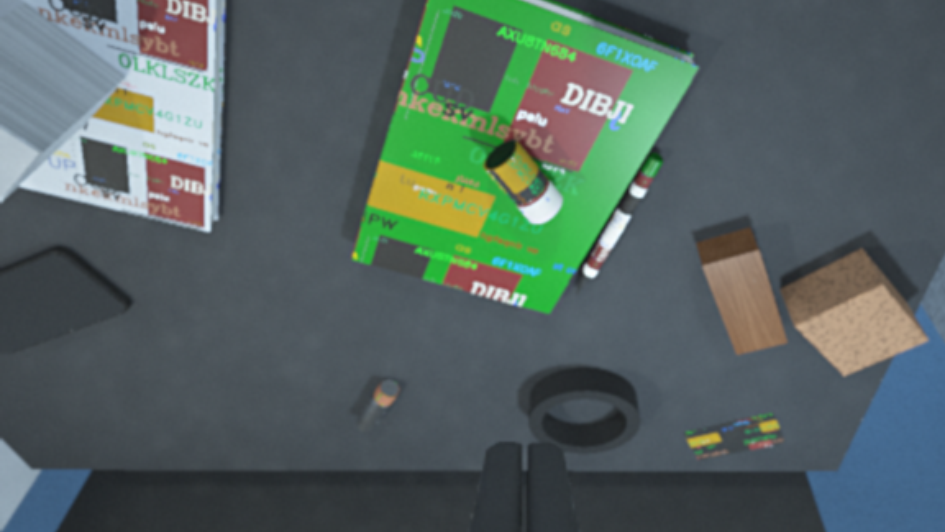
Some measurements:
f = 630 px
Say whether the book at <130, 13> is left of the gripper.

yep

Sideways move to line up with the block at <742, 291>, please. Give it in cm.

15.4 right

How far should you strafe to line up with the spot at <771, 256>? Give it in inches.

7.0 right

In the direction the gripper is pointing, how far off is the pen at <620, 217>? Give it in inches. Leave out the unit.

10.6

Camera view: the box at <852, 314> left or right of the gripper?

right

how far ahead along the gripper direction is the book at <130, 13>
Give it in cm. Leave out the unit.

26.4

